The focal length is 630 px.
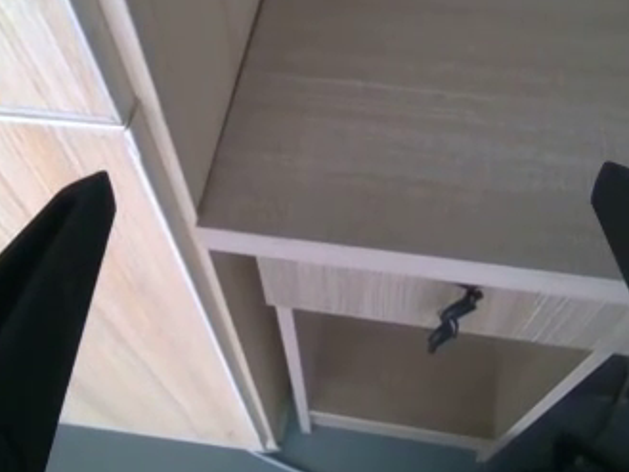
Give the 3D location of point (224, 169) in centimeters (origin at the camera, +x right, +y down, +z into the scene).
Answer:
(-5.8, -4.2, 40.1)

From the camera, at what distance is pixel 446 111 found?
1.387 feet

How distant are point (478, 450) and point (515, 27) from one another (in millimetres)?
684

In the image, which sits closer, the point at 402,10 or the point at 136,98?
the point at 136,98

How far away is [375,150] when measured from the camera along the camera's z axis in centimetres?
40.7

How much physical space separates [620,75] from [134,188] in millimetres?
338

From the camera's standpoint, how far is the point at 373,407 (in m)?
0.905

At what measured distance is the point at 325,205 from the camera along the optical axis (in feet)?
1.269

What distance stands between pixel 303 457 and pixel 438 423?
0.225 meters

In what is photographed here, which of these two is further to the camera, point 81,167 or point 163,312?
point 163,312

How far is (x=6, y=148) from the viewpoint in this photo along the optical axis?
30.6cm

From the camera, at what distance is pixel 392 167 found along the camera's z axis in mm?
400

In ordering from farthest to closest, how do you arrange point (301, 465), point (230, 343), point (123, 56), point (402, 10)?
point (301, 465) → point (230, 343) → point (402, 10) → point (123, 56)

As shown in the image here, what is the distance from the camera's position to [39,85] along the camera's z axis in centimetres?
26.2

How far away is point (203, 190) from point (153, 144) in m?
0.084

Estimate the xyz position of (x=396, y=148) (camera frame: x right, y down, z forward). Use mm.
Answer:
(53, -57, 408)

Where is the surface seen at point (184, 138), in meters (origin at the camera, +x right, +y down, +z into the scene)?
(-0.071, -0.053, 0.338)

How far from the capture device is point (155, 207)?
0.337 metres

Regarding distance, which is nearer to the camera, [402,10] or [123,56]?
[123,56]

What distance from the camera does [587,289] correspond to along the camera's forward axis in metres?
0.369

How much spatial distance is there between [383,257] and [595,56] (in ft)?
0.736

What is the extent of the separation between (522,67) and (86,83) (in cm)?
30.9

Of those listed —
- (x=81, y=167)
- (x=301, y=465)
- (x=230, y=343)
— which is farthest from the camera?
(x=301, y=465)
